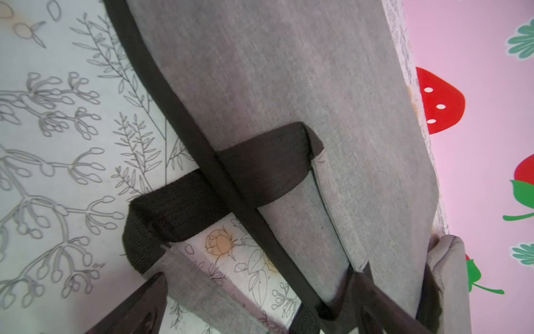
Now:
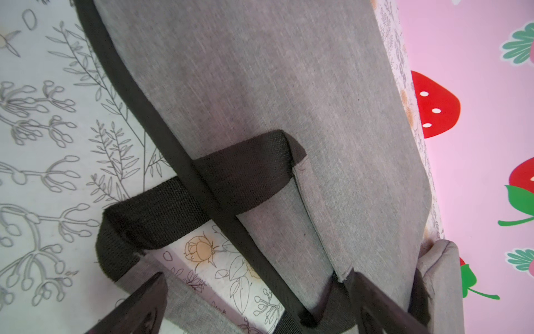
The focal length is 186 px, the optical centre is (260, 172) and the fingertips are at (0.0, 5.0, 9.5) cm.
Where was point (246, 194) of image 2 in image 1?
[267, 186]
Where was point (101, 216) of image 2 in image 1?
[127, 208]
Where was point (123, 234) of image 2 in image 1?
[149, 226]
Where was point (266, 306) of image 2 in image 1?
[283, 300]
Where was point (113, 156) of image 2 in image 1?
[136, 148]
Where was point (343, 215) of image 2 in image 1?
[358, 208]
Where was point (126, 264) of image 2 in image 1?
[153, 257]
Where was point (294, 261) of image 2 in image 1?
[313, 254]
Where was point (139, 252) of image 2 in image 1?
[165, 244]
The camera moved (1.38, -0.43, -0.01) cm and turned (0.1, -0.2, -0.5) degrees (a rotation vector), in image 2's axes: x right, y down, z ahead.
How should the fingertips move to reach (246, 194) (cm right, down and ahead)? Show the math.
Match in image 1: (267, 186)
Lens distortion: small
Without the rotation = (267, 186) rotated by (-0.1, 0.2, 0.5) degrees = (268, 186)
Shift in x = 268 - 246 = 22 px
Pixels from centre = 268 - 260 = 8 px
Depth = (focal length · move right - pixels from centre · move ahead) / shift = (186 · 1.38 - 8 · (-0.01)) / 22 = (256.68 - (-0.08)) / 22 = 256.76 / 22 = 11.7 cm
Right of the camera = (x - centre x) · depth / focal length = (246 - 260) · 11.7 / 186 = -0.9 cm
Down from the camera = (y - centre y) · depth / focal length = (194 - 172) · 11.7 / 186 = 1.4 cm
Offset = (right, down, depth) - fingertips = (-0.9, 1.4, 11.7) - (0.0, 5.0, 9.5) = (-0.9, -3.6, 2.2) cm
Would closing now pinch that exact spot? no
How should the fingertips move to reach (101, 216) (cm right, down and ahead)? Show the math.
Match in image 1: (127, 208)
Lens distortion: small
Without the rotation = (127, 208) rotated by (-0.1, 0.2, 0.5) degrees = (128, 207)
Shift in x = 128 - 101 = 27 px
Pixels from centre = 128 - 260 = -132 px
Depth = (focal length · move right - pixels from centre · move ahead) / shift = (186 · 1.38 - (-132) · (-0.01)) / 27 = (256.68 - 1.32) / 27 = 255.36 / 27 = 9.5 cm
Right of the camera = (x - centre x) · depth / focal length = (101 - 260) · 9.5 / 186 = -8.1 cm
Down from the camera = (y - centre y) · depth / focal length = (216 - 172) · 9.5 / 186 = 2.2 cm
Offset = (right, down, depth) - fingertips = (-8.1, 2.2, 9.5) - (0.0, 5.0, 9.5) = (-8.1, -2.8, 0.0) cm
Would closing now pinch that exact spot? no
